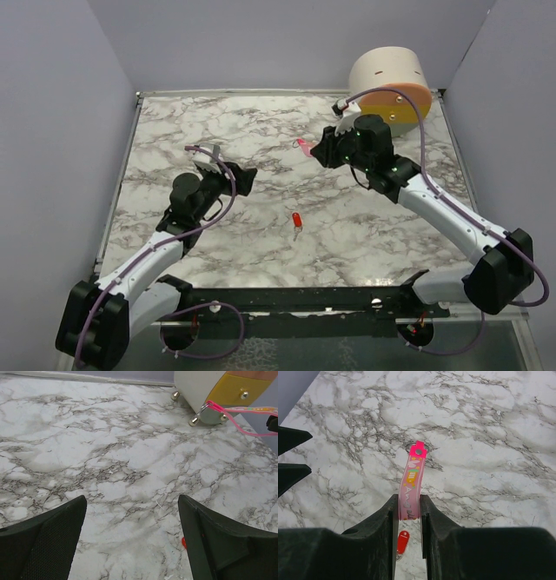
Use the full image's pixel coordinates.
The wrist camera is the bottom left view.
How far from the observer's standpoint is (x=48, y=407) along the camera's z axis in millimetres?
390

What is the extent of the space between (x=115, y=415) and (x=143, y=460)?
0.151 m

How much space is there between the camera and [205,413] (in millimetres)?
488

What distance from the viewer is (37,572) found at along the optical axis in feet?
0.251

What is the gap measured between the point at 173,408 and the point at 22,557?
58.4 cm

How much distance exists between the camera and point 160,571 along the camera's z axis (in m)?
0.290

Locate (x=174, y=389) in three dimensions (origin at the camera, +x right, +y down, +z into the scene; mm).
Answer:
(126, -329, 631)

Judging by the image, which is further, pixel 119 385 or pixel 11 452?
pixel 119 385

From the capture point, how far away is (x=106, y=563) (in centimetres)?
26.9

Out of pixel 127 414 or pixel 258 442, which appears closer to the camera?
pixel 127 414

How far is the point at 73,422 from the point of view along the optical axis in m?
0.392

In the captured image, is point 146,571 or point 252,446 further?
point 252,446

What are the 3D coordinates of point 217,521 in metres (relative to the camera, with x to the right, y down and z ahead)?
(0.039, 0.022, 0.086)

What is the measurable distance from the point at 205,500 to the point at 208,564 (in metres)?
0.339

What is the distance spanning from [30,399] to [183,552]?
46.8cm

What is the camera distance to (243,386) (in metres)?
0.442

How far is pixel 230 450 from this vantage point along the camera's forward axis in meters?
0.550

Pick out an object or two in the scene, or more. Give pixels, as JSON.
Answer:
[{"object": "ring", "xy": [203, 409]}]
